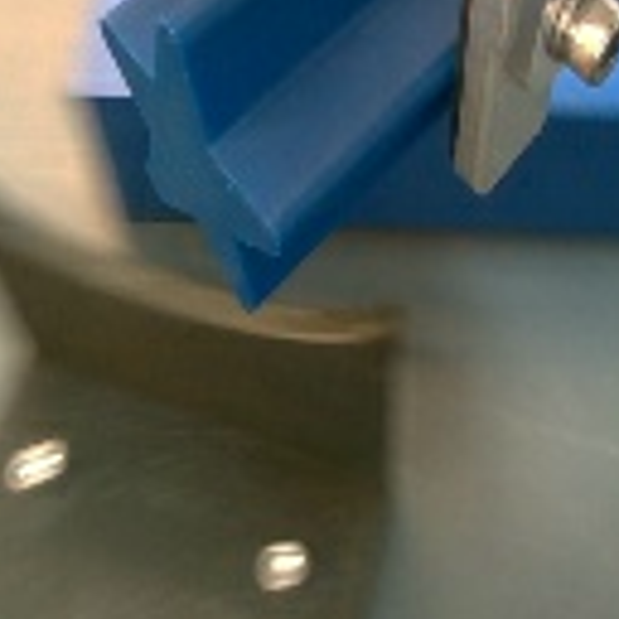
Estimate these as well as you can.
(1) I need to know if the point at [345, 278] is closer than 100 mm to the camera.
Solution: no
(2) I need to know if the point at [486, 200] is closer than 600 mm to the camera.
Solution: yes
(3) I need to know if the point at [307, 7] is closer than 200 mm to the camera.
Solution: yes
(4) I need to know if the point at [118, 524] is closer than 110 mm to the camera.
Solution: no
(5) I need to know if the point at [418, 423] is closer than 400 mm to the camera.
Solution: yes
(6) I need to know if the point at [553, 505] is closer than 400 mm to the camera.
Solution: yes
